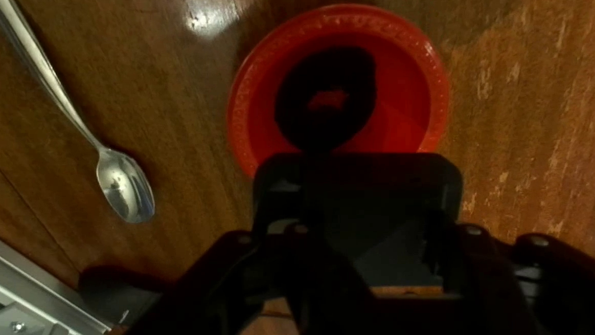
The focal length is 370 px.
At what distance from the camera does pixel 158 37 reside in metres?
0.257

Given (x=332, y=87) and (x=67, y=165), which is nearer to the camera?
(x=332, y=87)

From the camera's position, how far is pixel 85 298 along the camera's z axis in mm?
361

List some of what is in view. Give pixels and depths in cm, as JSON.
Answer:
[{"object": "black block", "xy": [372, 210], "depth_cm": 14.7}]

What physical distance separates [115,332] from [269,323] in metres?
0.176

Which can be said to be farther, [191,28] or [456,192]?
[191,28]

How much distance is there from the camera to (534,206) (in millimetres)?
382

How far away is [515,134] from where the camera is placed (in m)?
0.331

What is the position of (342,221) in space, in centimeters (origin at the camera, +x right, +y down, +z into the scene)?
(1.8, 2.1, 14.8)

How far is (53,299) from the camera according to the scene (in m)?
0.353

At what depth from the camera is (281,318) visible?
444 millimetres

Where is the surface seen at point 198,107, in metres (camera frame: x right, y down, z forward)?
(-0.076, -0.046, 0.288)

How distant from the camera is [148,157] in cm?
30.6

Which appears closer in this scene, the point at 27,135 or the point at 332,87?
the point at 332,87

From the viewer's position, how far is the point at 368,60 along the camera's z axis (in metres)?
0.254

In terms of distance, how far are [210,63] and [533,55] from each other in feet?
0.809

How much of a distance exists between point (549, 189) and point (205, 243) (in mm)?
341

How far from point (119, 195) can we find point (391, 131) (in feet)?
0.731
